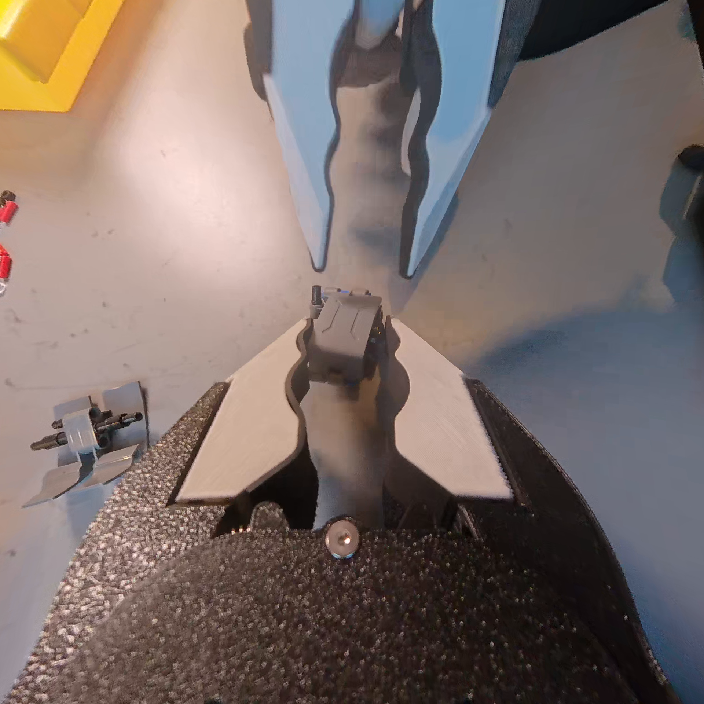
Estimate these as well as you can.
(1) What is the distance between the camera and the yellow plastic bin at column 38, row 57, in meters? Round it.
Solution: Roughly 0.20 meters from the viewpoint.
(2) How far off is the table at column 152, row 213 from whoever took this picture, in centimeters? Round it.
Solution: Looks like 20 centimeters.
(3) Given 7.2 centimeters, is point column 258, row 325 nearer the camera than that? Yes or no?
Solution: no
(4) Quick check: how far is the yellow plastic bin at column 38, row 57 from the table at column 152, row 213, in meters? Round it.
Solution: Roughly 0.13 meters.
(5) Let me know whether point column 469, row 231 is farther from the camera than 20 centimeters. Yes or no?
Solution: no
